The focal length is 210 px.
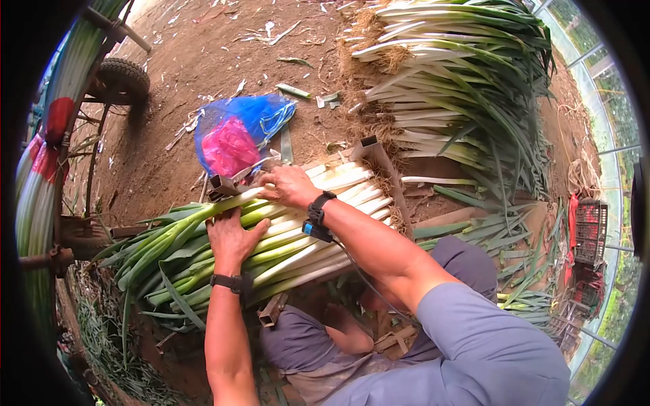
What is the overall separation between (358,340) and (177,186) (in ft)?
3.088

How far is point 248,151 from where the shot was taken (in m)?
0.728

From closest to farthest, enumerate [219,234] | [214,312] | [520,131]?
1. [214,312]
2. [219,234]
3. [520,131]

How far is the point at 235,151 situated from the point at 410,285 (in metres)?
0.728

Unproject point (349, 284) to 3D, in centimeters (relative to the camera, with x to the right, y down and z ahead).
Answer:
(6.4, 27.4, 72.8)

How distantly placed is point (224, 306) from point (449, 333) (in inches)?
13.82

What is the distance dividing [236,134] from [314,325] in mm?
709

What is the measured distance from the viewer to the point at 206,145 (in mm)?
692

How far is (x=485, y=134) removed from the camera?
0.575 meters

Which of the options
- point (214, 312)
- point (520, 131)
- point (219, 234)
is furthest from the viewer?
point (520, 131)

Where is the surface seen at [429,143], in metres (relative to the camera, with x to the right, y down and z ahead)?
(0.353, -0.238, 0.663)

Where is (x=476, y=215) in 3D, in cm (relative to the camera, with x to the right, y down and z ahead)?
(60.4, 2.4, 71.5)

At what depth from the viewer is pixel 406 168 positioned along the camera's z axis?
0.719 metres

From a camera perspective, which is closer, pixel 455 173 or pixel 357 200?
pixel 357 200

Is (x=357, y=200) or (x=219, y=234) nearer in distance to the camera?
(x=219, y=234)

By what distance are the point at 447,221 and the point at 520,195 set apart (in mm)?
490

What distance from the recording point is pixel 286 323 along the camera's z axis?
14.20 inches

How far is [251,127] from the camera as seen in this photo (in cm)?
71.1

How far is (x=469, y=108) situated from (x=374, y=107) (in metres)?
0.352

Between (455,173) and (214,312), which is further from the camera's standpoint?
(455,173)

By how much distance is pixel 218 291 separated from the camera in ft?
1.067

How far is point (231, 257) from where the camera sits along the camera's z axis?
370mm

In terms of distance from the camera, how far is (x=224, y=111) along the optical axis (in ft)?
2.256
